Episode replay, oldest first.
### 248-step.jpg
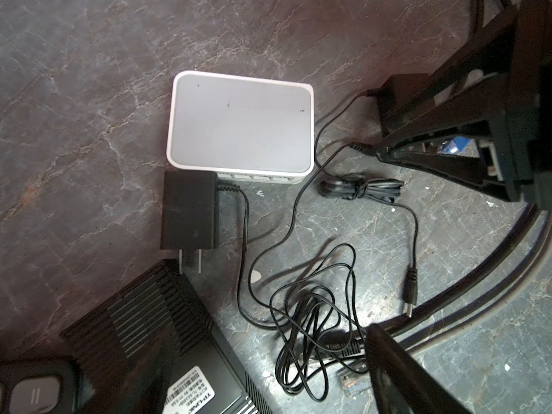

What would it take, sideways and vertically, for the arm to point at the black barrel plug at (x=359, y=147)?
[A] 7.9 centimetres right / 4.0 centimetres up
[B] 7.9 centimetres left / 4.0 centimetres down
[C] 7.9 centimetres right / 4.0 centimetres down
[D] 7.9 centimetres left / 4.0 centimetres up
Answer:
A
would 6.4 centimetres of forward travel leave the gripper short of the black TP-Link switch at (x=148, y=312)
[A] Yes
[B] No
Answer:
B
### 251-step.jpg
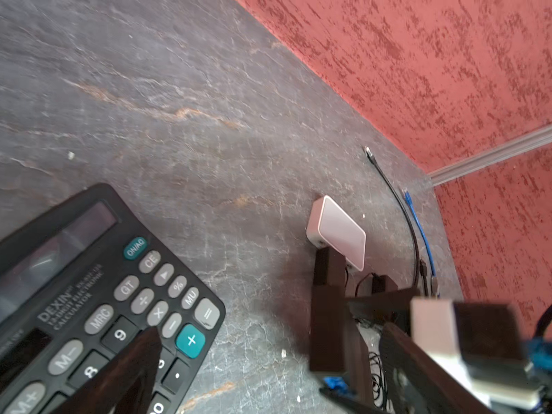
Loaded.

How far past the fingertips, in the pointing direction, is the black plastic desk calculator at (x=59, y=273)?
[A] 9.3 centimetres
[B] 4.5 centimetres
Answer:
B
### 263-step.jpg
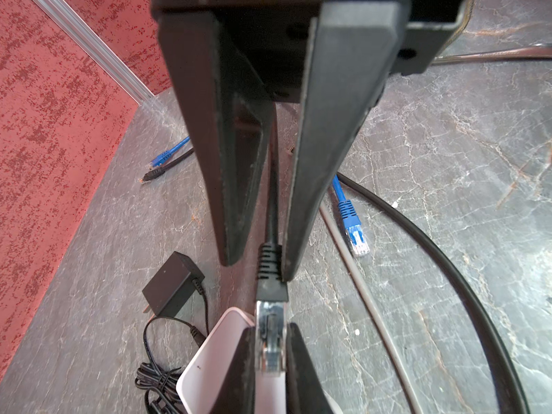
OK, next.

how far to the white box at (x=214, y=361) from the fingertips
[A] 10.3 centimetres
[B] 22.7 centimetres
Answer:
A
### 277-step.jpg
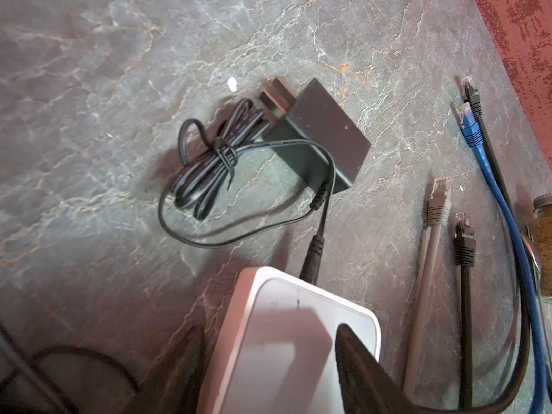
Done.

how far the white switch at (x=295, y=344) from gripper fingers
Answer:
1.1 centimetres
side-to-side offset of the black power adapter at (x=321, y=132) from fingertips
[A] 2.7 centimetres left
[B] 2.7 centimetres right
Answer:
B
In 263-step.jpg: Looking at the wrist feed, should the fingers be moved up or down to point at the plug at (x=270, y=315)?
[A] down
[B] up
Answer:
B
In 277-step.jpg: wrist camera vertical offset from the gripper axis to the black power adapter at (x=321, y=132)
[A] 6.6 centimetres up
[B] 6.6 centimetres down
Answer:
A
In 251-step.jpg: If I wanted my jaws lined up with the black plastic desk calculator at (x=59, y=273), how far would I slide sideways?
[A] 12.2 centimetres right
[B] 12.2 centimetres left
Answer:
B
